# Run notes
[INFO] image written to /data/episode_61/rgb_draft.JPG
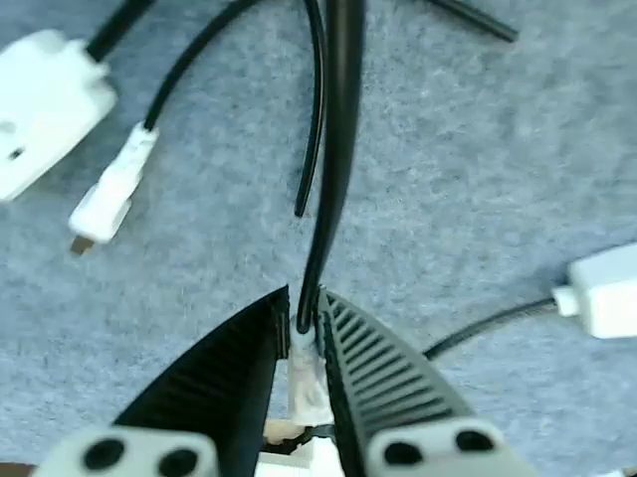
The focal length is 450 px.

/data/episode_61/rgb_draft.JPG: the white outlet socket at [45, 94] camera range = 12.4 cm.
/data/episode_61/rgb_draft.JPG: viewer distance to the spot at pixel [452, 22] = 12.8 cm.
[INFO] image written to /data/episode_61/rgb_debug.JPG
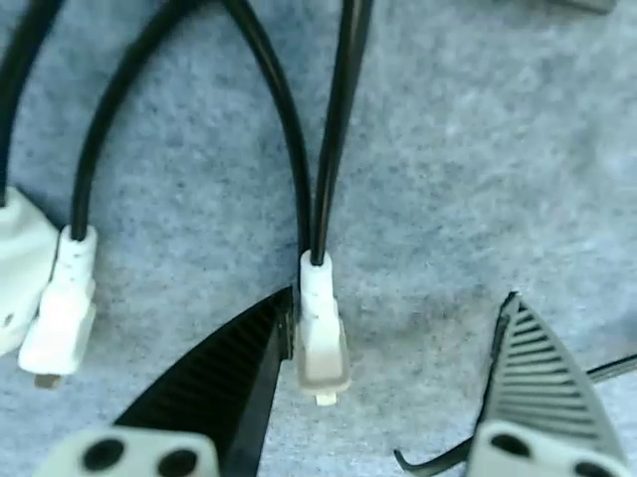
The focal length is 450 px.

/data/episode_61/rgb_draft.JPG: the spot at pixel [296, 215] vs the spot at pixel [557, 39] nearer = The spot at pixel [557, 39].
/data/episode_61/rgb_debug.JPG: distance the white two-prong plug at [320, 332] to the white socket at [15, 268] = 7.1 cm.
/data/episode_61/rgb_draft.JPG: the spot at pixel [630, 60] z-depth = 13.1 cm.
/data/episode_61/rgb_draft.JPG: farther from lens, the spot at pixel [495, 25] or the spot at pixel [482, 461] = The spot at pixel [495, 25].
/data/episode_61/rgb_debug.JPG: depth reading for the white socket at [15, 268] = 10.0 cm.
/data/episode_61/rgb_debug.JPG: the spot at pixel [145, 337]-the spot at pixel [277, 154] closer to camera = The spot at pixel [277, 154].
